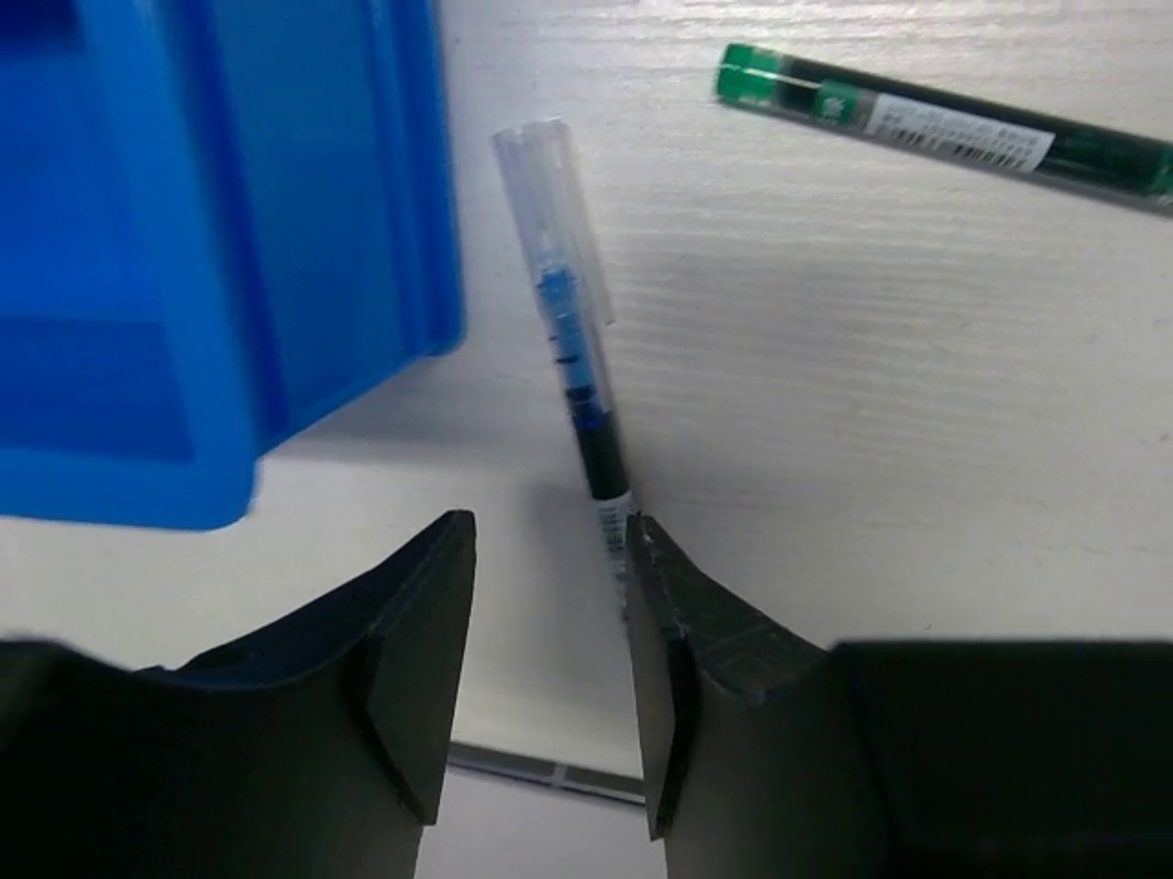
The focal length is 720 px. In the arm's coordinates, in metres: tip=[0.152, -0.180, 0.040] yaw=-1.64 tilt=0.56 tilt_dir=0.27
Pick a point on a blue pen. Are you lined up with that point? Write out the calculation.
Blue pen: pixel (572, 358)
Going straight down, the gripper lands at: (579, 468)
Offset right in the picture: about -0.001 m
Offset up in the picture: about 0.029 m
Picture right, in the arm's axes = (cos(yaw), sin(yaw)) = (cos(-1.64), sin(-1.64)) = (-0.069, -0.998)
Picture up, in the arm's axes = (-sin(yaw), cos(yaw)) = (0.998, -0.069)
Move = offset right * picture right + offset up * picture up = -0.001 * (-0.069, -0.998) + 0.029 * (0.998, -0.069) = (0.029, -0.001) m
New position = tip + move = (0.152, -0.180) + (0.029, -0.001) = (0.181, -0.181) m
Length of the move = sqrt(0.029^2 + (-0.001)^2) = 0.029 m
Lined up (within 0.02 m)? 0.029 >= 0.02, so no
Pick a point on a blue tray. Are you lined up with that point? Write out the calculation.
Blue tray: pixel (220, 238)
Going straight down, the gripper lands at: (579, 468)
Offset right in the picture: about -0.029 m
Offset up in the picture: about 0.061 m
Picture right, in the arm's axes = (cos(yaw), sin(yaw)) = (cos(-1.64), sin(-1.64)) = (-0.069, -0.998)
Picture up, in the arm's axes = (-sin(yaw), cos(yaw)) = (0.998, -0.069)
Move = offset right * picture right + offset up * picture up = -0.029 * (-0.069, -0.998) + 0.061 * (0.998, -0.069) = (0.063, 0.025) m
New position = tip + move = (0.152, -0.180) + (0.063, 0.025) = (0.215, -0.155) m
Length of the move = sqrt(0.063^2 + 0.025^2) = 0.068 m
Lined up (within 0.02 m)? 0.068 >= 0.02, so no
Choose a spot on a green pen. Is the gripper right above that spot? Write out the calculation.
Green pen: pixel (944, 125)
Going straight down, the gripper lands at: (579, 468)
Offset right in the picture: about 0.069 m
Offset up in the picture: about 0.077 m
Picture right, in the arm's axes = (cos(yaw), sin(yaw)) = (cos(-1.64), sin(-1.64)) = (-0.069, -0.998)
Picture up, in the arm's axes = (-sin(yaw), cos(yaw)) = (0.998, -0.069)
Move = offset right * picture right + offset up * picture up = 0.069 * (-0.069, -0.998) + 0.077 * (0.998, -0.069) = (0.072, -0.074) m
New position = tip + move = (0.152, -0.180) + (0.072, -0.074) = (0.224, -0.254) m
Length of the move = sqrt(0.072^2 + (-0.074)^2) = 0.103 m
Lined up (within 0.02 m)? 0.103 >= 0.02, so no
